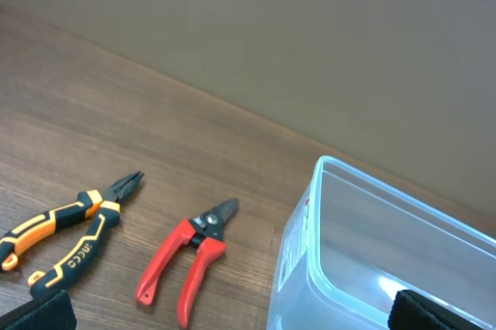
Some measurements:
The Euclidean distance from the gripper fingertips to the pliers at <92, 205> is 22.8 cm.
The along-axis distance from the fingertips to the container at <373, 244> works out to 23.6 cm.
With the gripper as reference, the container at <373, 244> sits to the right.
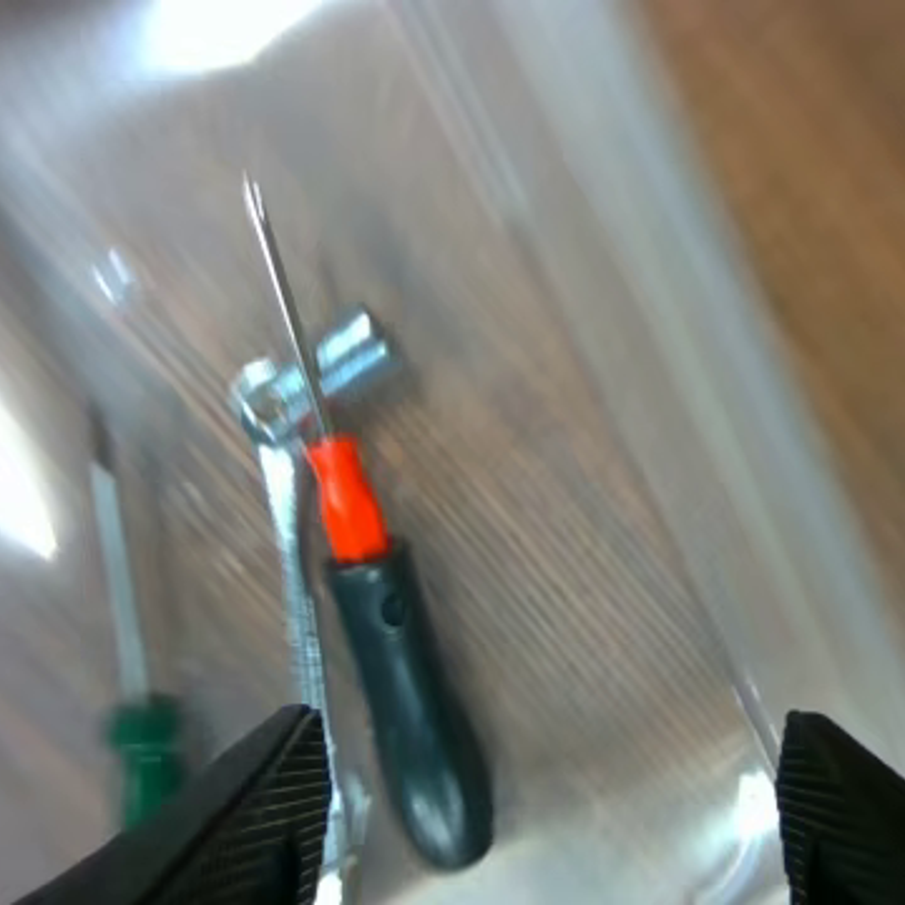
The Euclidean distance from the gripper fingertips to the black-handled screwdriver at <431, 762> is 9.4 cm.
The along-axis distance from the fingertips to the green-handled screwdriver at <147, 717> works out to 7.0 cm.
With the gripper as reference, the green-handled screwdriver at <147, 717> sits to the left.
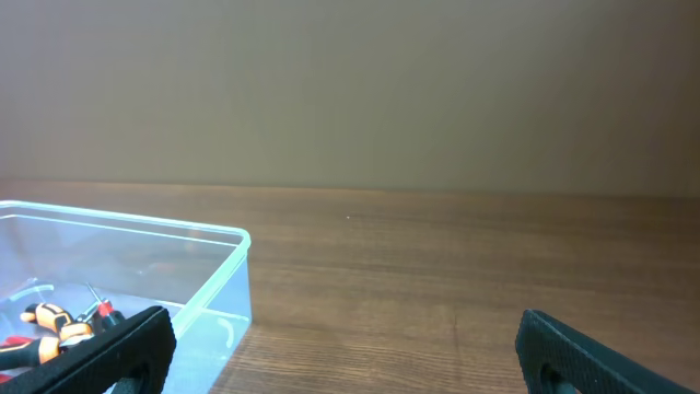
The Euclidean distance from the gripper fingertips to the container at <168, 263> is 31.6 cm.
